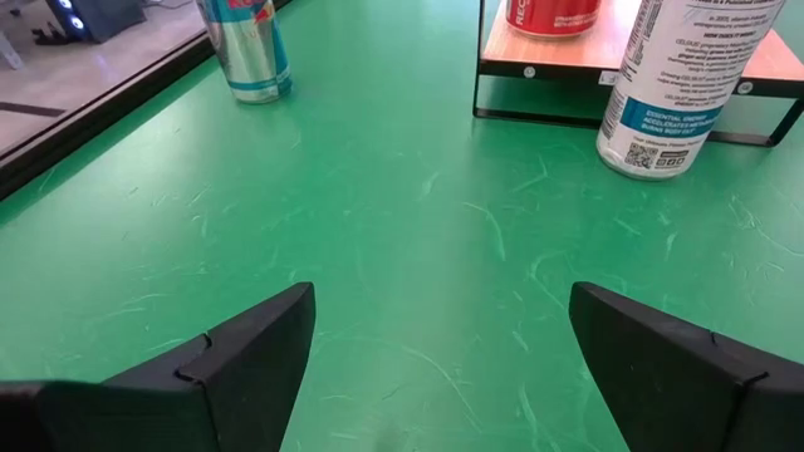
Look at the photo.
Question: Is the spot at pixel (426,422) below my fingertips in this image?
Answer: yes

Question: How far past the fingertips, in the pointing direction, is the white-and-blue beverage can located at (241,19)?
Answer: approximately 23.2 cm

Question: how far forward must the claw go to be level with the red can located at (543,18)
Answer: approximately 22.5 cm

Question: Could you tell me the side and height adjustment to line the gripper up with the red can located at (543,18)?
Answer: right 8.7 cm; up 9.9 cm

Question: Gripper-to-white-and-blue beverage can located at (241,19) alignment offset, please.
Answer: left 13.1 cm; up 10.0 cm

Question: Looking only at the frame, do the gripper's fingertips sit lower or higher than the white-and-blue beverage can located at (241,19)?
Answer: lower

